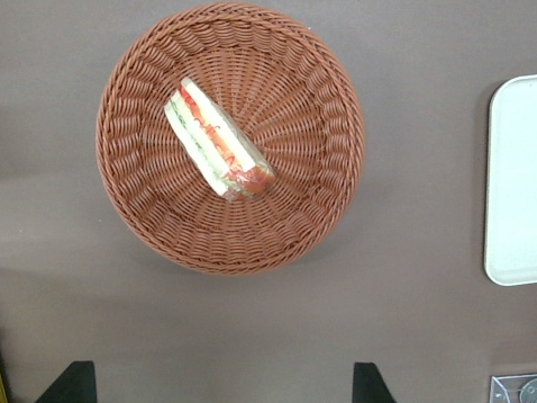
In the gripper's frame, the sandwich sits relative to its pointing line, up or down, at 9.4cm up.
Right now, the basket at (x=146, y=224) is 37.0cm from the gripper tips.
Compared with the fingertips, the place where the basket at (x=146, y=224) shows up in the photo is higher.
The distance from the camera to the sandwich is 42.9cm.
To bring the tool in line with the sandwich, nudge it left.
